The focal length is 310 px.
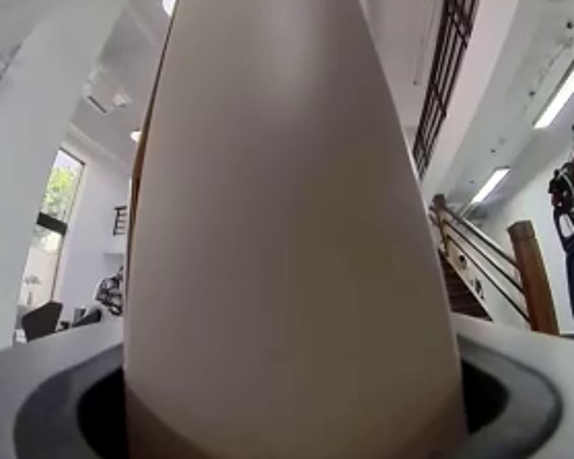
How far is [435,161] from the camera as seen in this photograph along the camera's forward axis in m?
4.18

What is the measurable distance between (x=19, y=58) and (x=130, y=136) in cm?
715.3

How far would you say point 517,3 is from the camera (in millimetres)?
1333

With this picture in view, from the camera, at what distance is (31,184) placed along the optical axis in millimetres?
893

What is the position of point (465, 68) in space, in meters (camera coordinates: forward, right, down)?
(2.429, 1.734, -1.459)

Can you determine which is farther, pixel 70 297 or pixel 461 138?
pixel 70 297

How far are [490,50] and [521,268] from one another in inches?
69.03

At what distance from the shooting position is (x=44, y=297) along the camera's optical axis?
5811 mm

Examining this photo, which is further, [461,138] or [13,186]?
[461,138]

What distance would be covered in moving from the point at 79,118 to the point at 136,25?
8.492ft

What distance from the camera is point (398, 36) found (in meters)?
5.48

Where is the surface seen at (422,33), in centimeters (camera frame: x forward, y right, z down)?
(537.1, 294.3, -403.9)

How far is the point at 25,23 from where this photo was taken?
1.37 m

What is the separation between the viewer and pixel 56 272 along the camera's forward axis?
6124 mm

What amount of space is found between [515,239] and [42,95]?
3093 mm

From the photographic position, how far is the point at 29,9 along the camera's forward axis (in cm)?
127.8

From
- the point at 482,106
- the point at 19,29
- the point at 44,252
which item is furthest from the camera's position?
the point at 44,252

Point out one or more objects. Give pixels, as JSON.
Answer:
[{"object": "folder", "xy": [282, 243]}]
